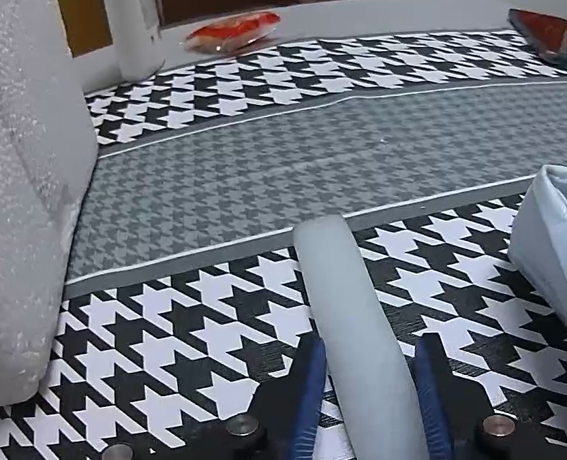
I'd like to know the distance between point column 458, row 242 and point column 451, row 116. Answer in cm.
10.8
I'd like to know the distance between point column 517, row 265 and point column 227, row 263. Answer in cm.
11.2
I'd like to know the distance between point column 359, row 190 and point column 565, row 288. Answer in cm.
10.9
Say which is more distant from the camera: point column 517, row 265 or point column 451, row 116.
point column 451, row 116
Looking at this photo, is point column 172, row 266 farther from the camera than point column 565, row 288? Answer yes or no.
Yes.
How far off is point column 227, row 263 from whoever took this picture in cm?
16.8
